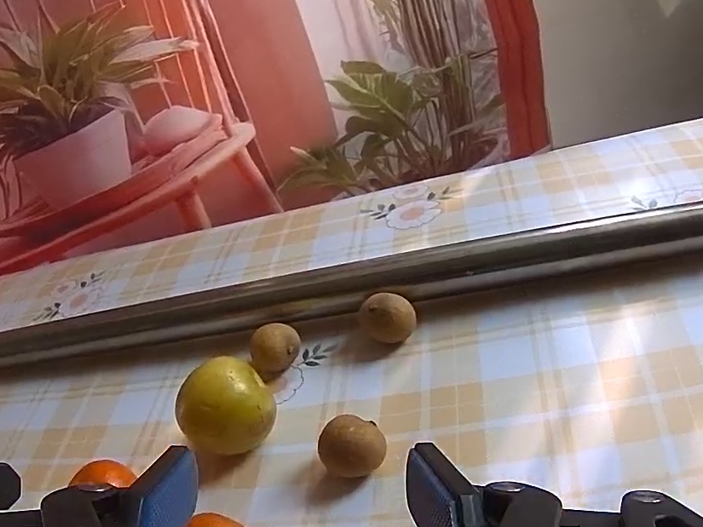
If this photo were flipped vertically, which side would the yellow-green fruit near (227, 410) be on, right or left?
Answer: Left.
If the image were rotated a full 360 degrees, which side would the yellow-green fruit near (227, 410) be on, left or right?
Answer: Left.
